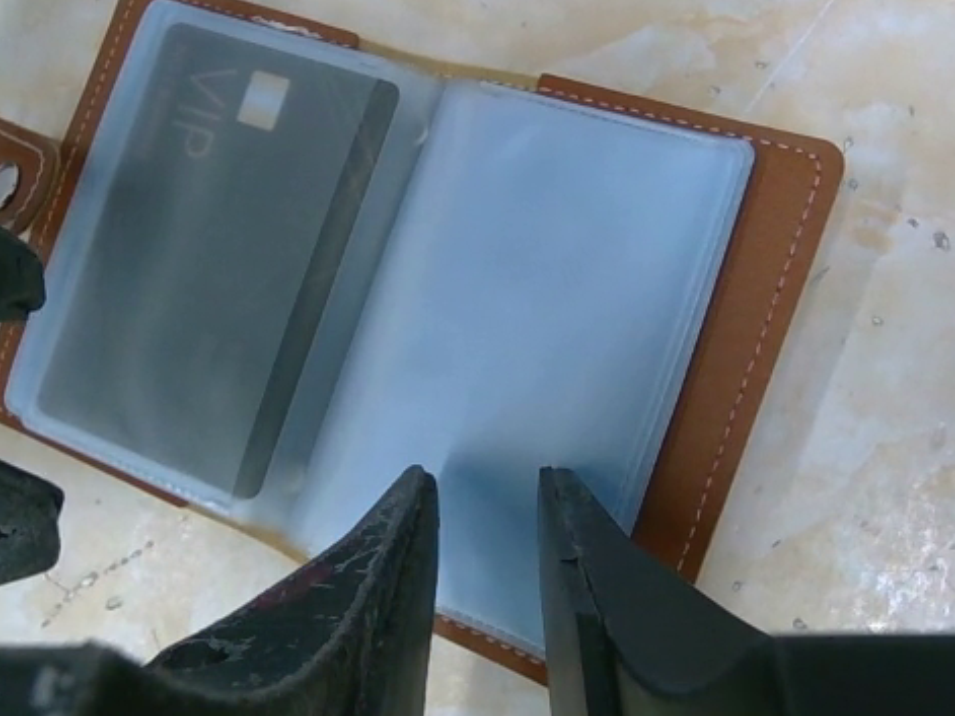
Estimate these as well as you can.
[request] Calculate the distance from the card holder at x=402, y=264 to the dark grey VIP card at x=258, y=130.
[reply] Roughly 4.3 centimeters
[request] Next: overall length of the dark grey VIP card at x=258, y=130.
[reply] Roughly 8.7 centimeters
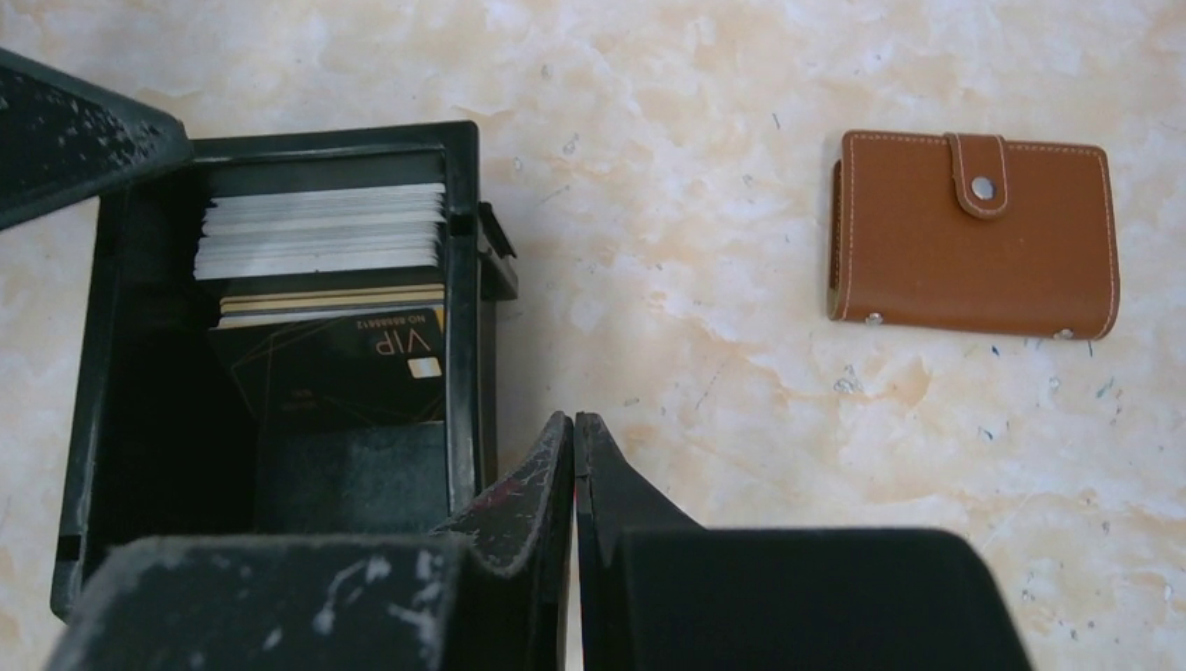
[request] Calculate the distance from the card holder at x=974, y=229 to the black card box at x=171, y=474.
[reply] Roughly 30.5 centimeters
